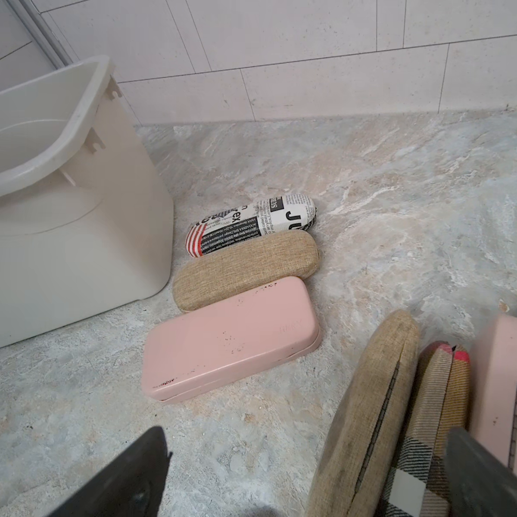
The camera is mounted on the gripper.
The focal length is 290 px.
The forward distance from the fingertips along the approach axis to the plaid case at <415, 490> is one inch.
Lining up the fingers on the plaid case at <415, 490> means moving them two inches to the right and three inches down.
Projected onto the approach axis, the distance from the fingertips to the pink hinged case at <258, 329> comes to six inches.
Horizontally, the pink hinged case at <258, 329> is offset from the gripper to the left.
